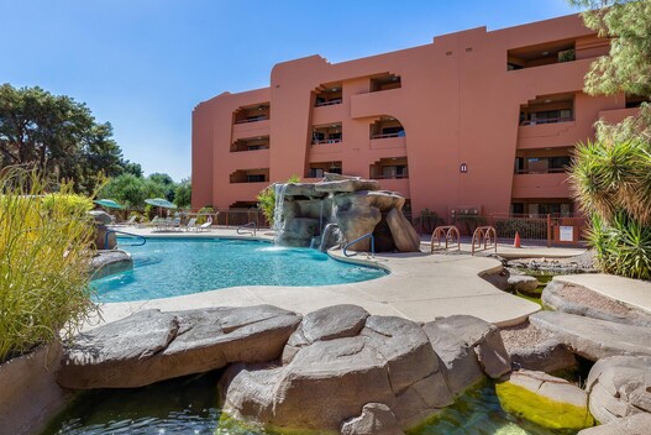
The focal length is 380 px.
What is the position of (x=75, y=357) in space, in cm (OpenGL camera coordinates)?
(-186, -105, -296)

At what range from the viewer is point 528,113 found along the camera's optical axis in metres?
20.7

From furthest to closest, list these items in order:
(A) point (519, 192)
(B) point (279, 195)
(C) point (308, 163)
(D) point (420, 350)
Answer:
(C) point (308, 163) > (A) point (519, 192) > (B) point (279, 195) > (D) point (420, 350)

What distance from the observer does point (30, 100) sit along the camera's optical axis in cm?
2838

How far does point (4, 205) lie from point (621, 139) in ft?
46.8

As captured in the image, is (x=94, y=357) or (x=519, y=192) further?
(x=519, y=192)

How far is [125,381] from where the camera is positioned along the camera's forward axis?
3.01m

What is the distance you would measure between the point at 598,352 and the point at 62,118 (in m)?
35.9

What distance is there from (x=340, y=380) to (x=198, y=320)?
5.48 ft

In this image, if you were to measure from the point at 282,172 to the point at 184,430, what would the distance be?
912 inches

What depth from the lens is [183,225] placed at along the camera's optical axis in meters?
23.5

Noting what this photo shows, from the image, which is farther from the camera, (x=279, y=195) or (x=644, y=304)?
(x=279, y=195)

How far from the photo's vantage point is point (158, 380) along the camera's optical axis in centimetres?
308

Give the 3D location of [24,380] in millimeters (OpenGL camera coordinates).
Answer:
(-1944, -1051, -2579)

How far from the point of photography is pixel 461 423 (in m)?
2.79

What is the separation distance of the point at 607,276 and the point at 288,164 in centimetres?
2019

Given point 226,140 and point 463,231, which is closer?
point 463,231

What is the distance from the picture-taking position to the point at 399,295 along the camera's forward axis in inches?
215

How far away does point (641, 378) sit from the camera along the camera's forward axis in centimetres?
268

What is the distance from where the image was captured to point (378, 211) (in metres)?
11.7

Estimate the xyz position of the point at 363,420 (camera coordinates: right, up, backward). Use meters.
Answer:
(0.26, -1.35, -2.52)

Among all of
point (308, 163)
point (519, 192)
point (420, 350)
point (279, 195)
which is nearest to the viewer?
point (420, 350)

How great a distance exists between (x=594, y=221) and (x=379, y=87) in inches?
712
